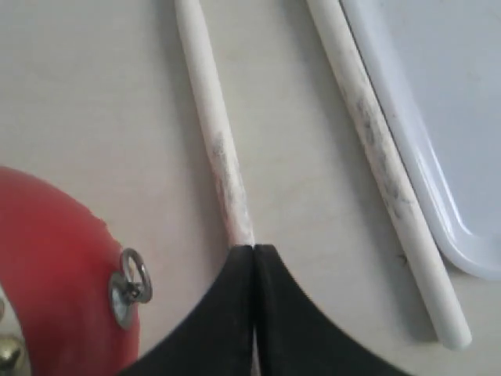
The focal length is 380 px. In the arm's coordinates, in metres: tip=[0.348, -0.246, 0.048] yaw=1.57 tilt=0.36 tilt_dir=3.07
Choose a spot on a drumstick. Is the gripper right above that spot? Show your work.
Drumstick: at (435, 287)
Going straight down, the gripper lands at: (248, 237)
Error right in the picture: about 0.088 m
Error up in the picture: about -0.022 m
Picture right, in the arm's axes = (cos(yaw), sin(yaw)) = (cos(1.57), sin(1.57)) = (0.001, 1.000)
Picture up, in the arm's axes = (-sin(yaw), cos(yaw)) = (-1.000, 0.001)
Move = error right * picture right + error up * picture up = 0.088 * (0.001, 1.000) + (-0.022) * (-1.000, 0.001) = (0.022, 0.088) m
Target = tip + move = (0.348, -0.246) + (0.022, 0.088) = (0.370, -0.158) m
Length of the move = sqrt(0.022^2 + 0.088^2) = 0.091 m
Lined up (within 0.02 m)? 0.091 >= 0.02, so no
